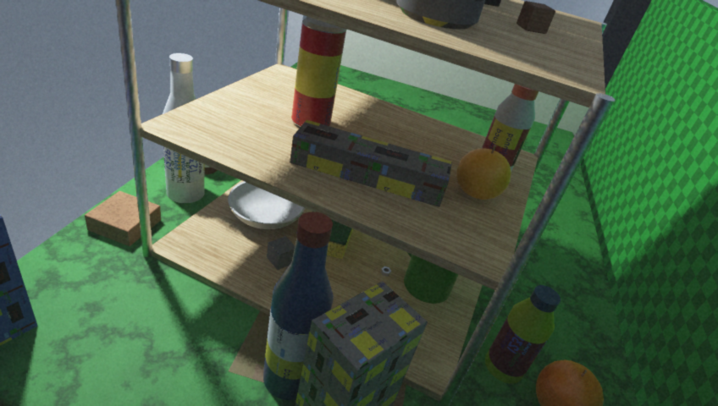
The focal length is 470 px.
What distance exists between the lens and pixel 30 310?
51.4cm

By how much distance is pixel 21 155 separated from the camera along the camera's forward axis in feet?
5.70

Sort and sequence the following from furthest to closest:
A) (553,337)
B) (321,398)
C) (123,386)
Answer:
1. (553,337)
2. (123,386)
3. (321,398)

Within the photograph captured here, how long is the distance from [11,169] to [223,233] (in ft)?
4.66

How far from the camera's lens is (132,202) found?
68.9 cm

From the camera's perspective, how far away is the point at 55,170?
5.584 feet

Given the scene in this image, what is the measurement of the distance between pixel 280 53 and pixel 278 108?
16.8cm

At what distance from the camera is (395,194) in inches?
20.62

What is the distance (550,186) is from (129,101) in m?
0.44

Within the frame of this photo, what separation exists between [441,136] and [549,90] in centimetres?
33.1

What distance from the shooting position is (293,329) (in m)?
0.45

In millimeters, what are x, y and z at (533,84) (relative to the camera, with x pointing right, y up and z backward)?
(128, 87, -341)

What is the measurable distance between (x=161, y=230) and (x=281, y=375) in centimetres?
32.6

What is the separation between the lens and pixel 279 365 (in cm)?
48.4

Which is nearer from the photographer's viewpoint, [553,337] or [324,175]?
[324,175]

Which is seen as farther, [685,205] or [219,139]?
[685,205]

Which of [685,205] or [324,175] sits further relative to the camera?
[685,205]

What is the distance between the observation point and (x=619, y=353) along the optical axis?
667mm

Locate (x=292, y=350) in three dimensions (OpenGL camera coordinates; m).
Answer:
(-0.066, -0.148, -0.465)

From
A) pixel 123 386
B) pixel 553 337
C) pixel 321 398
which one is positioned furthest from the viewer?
pixel 553 337

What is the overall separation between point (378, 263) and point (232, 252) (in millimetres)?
217

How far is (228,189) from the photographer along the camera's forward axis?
80.6 centimetres

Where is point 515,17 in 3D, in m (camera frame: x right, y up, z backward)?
(0.166, 0.198, -0.496)
